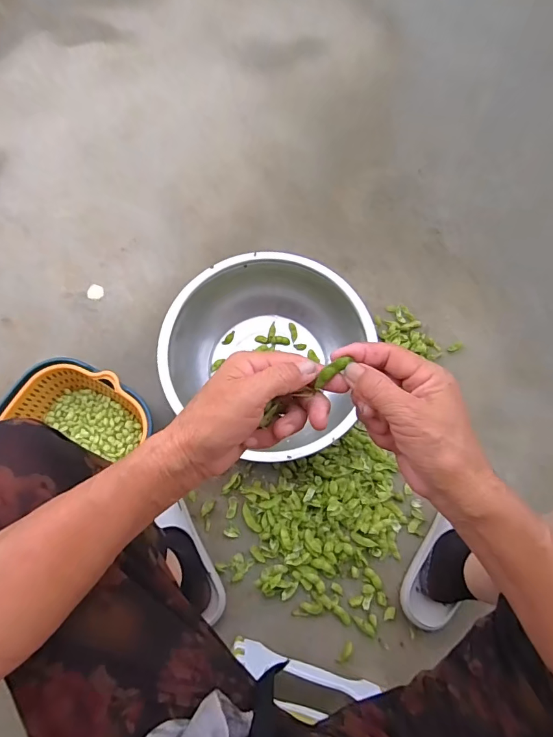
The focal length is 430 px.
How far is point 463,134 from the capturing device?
40.15 inches

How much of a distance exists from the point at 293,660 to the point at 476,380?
0.571 metres

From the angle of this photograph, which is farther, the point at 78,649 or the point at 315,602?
the point at 315,602

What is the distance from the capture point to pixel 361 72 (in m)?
0.988

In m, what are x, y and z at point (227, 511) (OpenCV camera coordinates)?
(-0.084, 0.245, 0.727)

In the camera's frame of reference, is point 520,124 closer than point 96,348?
No

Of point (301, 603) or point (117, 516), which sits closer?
point (117, 516)

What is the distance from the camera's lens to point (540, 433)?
2.545 ft

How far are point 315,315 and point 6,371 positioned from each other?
1.902 ft

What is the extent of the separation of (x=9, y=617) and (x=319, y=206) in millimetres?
864

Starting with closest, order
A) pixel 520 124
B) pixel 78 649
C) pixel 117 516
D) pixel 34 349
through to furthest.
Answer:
pixel 117 516, pixel 78 649, pixel 34 349, pixel 520 124

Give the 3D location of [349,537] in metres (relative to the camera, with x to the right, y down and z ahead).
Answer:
(0.122, 0.282, 0.710)

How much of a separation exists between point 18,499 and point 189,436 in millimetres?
149

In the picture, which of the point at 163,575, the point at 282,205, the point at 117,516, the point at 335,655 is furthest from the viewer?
the point at 282,205

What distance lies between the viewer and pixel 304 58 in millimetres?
1004

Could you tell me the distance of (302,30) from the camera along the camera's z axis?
1.046 meters

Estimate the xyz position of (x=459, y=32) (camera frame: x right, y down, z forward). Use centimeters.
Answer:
(52.6, -96.3, 122.1)

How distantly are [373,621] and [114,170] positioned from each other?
1.001 m

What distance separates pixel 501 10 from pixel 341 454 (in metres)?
1.247

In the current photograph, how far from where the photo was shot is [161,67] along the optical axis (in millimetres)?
1022

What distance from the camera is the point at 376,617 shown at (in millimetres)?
679

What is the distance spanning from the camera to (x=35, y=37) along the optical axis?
103.4 centimetres

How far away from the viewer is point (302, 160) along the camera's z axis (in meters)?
0.938
